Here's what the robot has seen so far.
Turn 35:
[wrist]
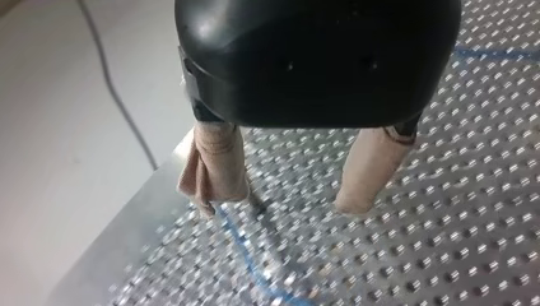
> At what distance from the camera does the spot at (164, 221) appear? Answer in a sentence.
Along the camera's viewing axis, the spot at (164, 221) is 34.5 centimetres out.
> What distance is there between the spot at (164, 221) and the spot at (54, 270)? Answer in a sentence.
The straight-line distance between the spot at (164, 221) and the spot at (54, 270) is 10.8 centimetres.
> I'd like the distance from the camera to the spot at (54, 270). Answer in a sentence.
In this image, the depth of the spot at (54, 270) is roughly 34.5 centimetres.
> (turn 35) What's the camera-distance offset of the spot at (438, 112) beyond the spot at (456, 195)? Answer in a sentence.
The distance from the camera to the spot at (438, 112) exceeds that to the spot at (456, 195) by 5.2 centimetres.
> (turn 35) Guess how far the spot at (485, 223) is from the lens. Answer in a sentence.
The range from the camera to the spot at (485, 223) is 29.3 centimetres.
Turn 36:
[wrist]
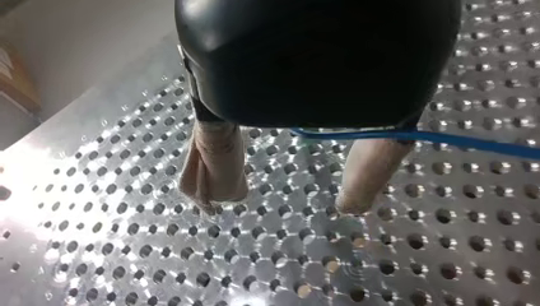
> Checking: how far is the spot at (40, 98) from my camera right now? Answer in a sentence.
Seen from the camera, the spot at (40, 98) lies at a depth of 144.1 centimetres.
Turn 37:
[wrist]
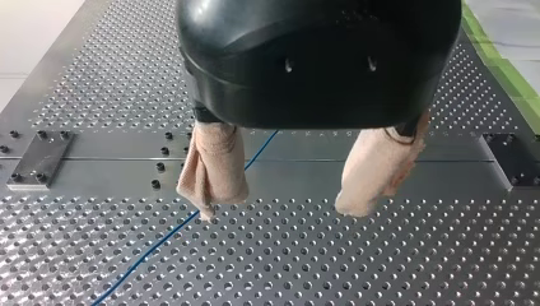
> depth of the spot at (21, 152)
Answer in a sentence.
The photo places the spot at (21, 152) at a depth of 52.4 centimetres.
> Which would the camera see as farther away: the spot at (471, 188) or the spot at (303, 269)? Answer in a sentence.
Given the spot at (471, 188) and the spot at (303, 269), the farther one from the lens is the spot at (471, 188).
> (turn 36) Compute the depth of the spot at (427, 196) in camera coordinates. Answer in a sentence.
Looking through the camera, the spot at (427, 196) is about 20.5 centimetres away.
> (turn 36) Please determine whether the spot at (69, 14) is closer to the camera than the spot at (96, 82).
nope
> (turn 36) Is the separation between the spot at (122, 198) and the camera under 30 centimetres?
yep
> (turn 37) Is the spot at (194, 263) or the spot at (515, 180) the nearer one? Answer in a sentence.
Of the spot at (194, 263) and the spot at (515, 180), the shallower in depth is the spot at (194, 263).
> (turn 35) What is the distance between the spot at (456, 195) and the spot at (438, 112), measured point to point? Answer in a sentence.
The segment joining the spot at (456, 195) and the spot at (438, 112) has a length of 9.0 centimetres.
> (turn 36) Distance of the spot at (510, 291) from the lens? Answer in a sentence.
The spot at (510, 291) has a depth from the camera of 17.3 centimetres.
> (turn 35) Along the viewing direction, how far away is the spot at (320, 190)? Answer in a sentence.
The distance from the camera to the spot at (320, 190) comes out to 33.6 centimetres.
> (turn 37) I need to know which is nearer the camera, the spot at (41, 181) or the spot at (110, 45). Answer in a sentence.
Of the spot at (41, 181) and the spot at (110, 45), the shallower in depth is the spot at (41, 181).
